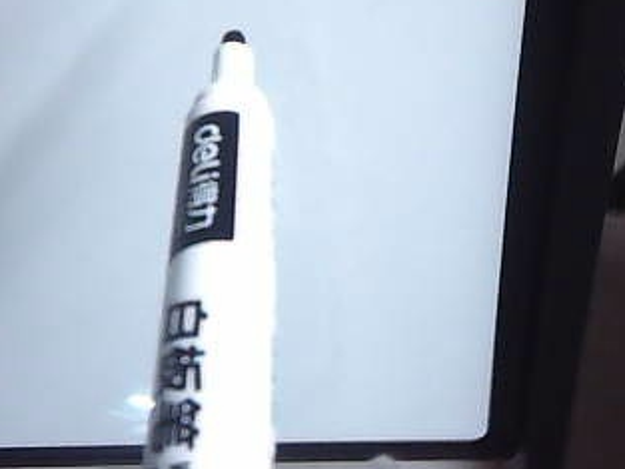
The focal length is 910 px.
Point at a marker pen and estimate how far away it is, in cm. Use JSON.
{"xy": [210, 440], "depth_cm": 10.0}
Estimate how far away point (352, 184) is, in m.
0.388
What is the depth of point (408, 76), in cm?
35.4
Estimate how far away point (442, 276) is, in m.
0.423
